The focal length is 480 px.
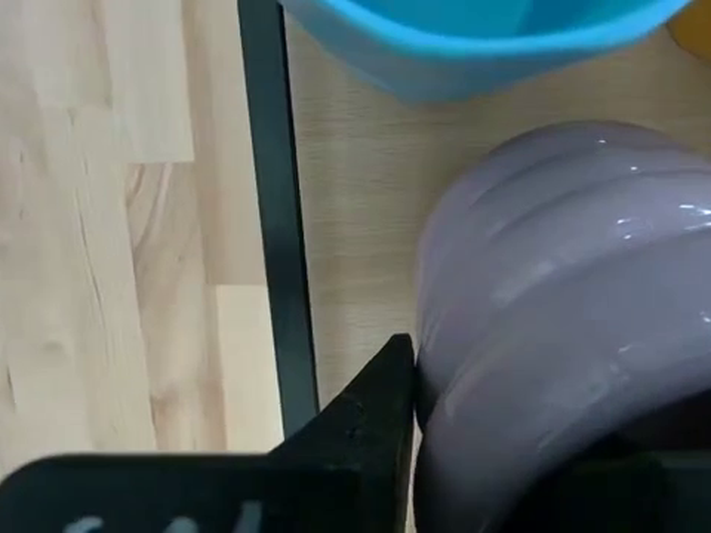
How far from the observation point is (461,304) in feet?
0.28

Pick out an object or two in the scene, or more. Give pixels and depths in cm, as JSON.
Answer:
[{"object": "ribbed wall", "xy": [513, 341], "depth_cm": 6.6}]

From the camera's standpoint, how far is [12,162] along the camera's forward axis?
1.004 ft

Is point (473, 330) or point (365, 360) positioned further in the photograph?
point (365, 360)

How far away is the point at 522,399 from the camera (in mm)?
61

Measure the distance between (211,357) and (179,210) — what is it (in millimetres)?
97

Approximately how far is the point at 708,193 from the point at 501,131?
8.5cm

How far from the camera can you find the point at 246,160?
0.984ft

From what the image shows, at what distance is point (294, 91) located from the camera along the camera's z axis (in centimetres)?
15.2

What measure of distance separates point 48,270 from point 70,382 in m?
0.08

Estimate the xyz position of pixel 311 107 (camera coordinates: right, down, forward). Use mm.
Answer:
(-13, -50, 153)

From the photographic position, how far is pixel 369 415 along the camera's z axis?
6.7 centimetres

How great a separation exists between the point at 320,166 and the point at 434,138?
0.124ft

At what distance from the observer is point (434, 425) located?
73 mm

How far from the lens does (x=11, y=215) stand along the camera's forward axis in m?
0.31

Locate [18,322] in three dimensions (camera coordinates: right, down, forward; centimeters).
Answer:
(-21.7, 3.6, 32.4)

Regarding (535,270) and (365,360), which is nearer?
(535,270)

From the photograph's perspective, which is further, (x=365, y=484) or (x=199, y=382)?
(x=199, y=382)
